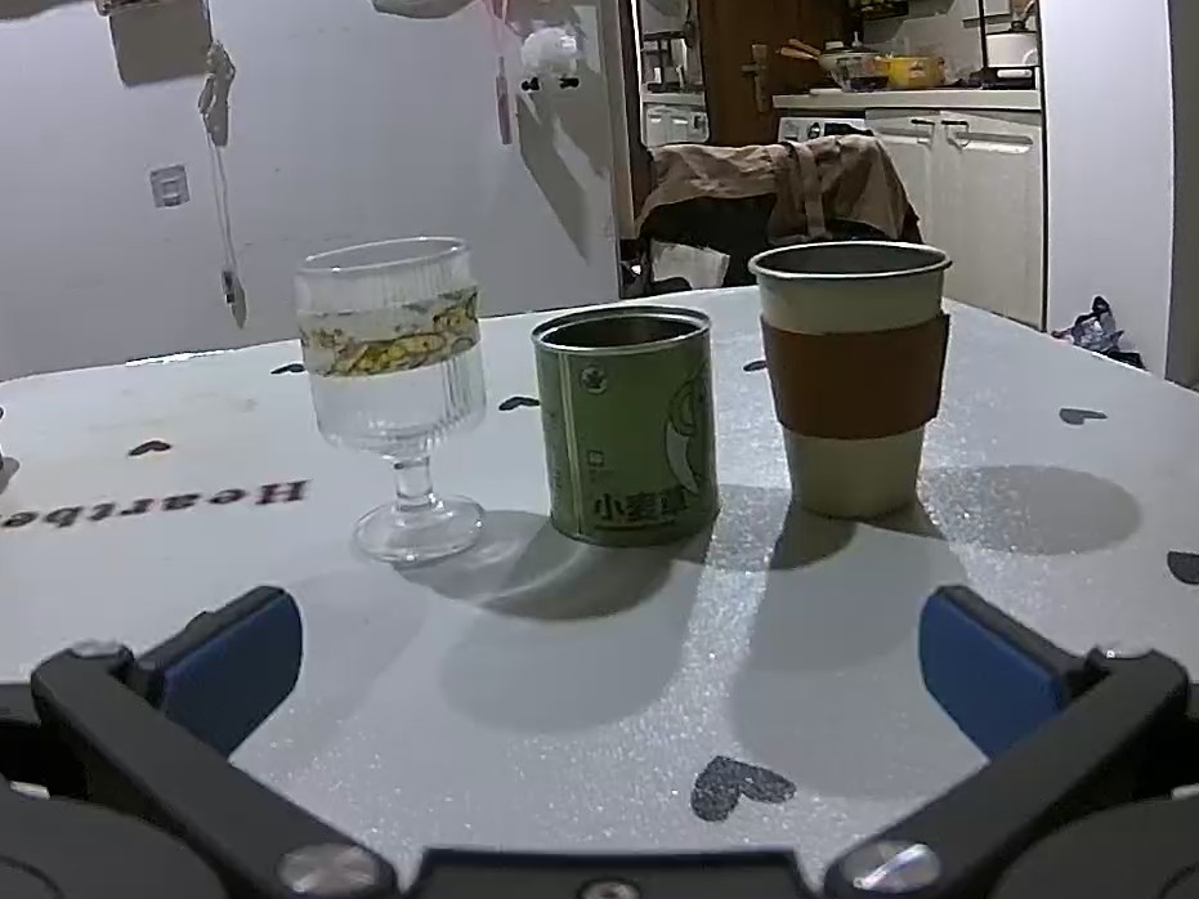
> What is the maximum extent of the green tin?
10.4 cm
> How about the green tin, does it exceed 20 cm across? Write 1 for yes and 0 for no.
0
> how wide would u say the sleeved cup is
7.0 cm
